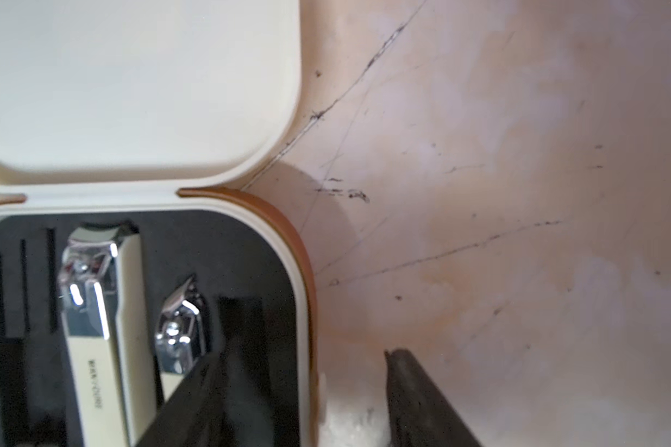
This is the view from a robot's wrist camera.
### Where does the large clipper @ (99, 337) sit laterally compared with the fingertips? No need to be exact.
2 inches left

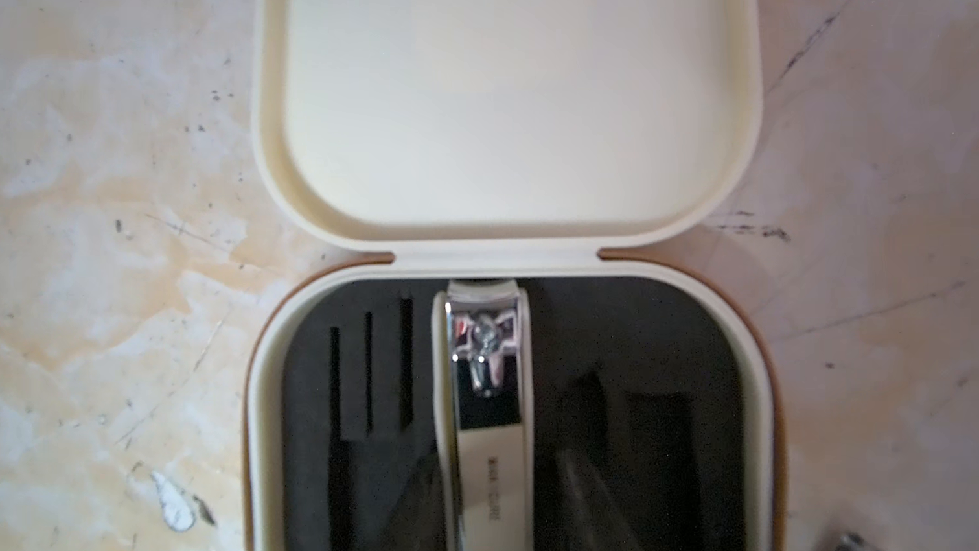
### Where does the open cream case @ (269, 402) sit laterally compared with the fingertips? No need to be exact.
2 inches left

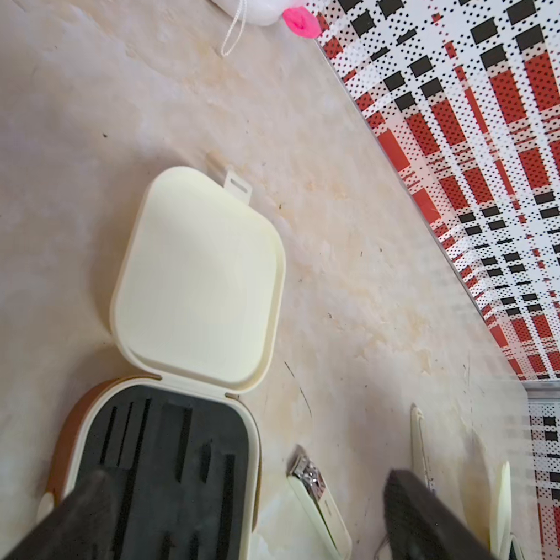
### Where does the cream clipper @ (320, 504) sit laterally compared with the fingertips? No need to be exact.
2 inches right

